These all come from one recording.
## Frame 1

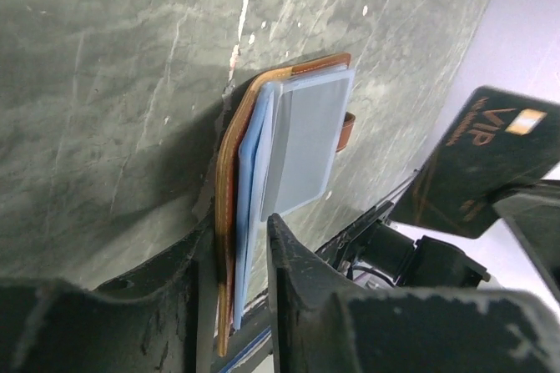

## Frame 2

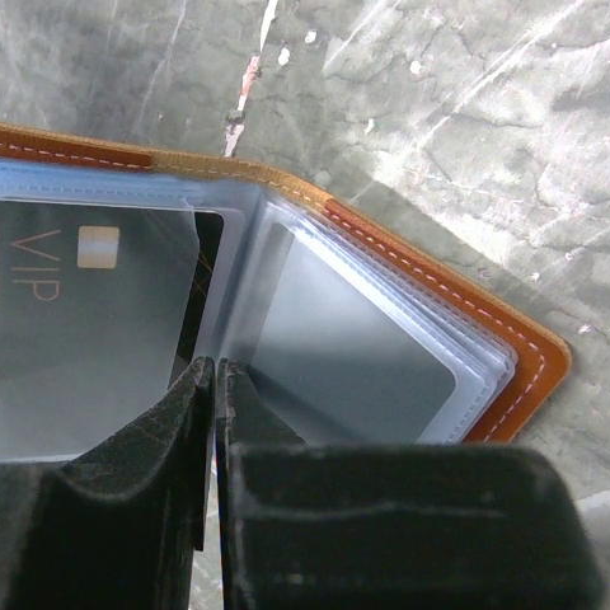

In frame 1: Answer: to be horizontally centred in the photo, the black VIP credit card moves left.
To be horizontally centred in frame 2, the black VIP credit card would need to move right.
